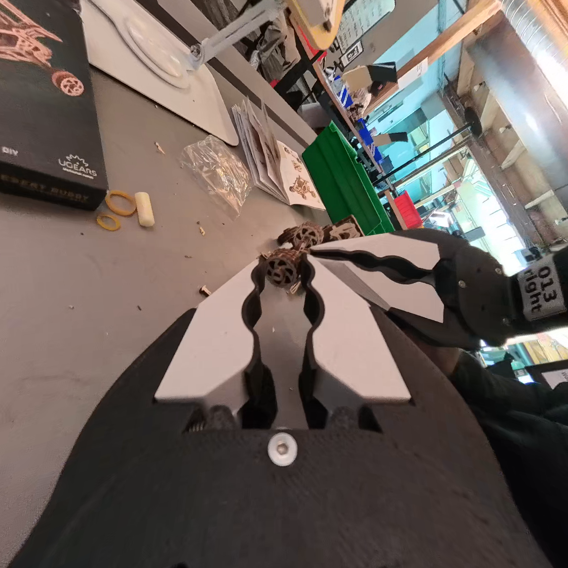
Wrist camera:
Operator: How far is the white peg at pixel (144,209) from me, looking through this camera?
Robot: 18.0 centimeters
Operator: Which one's further back, the point at (350,55) or the grey table at pixel (92,292)?
Robot: the point at (350,55)
Operator: For this photo, is the point at (558,132) or the green bin at pixel (344,187) closer to the camera?
Robot: the green bin at pixel (344,187)
